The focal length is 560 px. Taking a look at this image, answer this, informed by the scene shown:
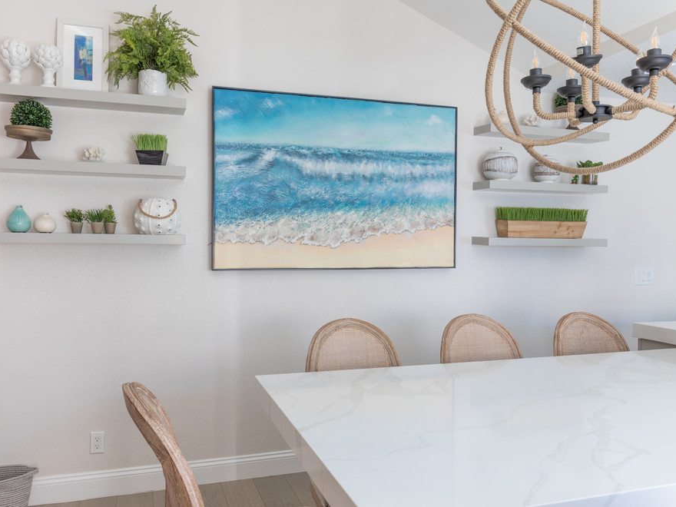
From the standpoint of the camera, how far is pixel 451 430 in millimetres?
1490

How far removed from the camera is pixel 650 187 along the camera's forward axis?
3.87m

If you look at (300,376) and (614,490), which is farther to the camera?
(300,376)

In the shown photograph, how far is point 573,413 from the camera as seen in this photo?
1646 mm

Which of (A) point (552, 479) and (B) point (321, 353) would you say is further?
(B) point (321, 353)

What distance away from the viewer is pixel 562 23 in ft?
9.80

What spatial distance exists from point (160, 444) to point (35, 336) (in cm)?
193

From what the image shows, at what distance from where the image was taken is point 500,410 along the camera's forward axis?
168 cm

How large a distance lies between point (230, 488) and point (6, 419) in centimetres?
112

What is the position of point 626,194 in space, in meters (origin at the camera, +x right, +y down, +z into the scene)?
(1.94, -0.40, 3.80)

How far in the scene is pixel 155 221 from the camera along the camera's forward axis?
264 centimetres

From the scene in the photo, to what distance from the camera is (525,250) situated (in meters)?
3.54

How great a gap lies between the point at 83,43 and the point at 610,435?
2.68m

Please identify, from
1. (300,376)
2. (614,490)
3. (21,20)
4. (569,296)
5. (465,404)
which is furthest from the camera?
(569,296)

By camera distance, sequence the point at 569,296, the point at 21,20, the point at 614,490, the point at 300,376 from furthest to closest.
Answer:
the point at 569,296 → the point at 21,20 → the point at 300,376 → the point at 614,490

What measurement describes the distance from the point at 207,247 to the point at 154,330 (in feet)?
1.62

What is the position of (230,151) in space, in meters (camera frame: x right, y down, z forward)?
(-0.55, -0.52, 2.86)

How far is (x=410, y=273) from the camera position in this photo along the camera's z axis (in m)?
3.28

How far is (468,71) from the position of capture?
3.36 m

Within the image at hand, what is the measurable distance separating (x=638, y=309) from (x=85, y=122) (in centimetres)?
360

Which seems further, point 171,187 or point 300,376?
point 171,187

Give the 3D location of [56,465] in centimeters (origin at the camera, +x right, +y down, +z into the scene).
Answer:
(-136, 102, 268)

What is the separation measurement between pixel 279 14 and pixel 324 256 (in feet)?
4.33
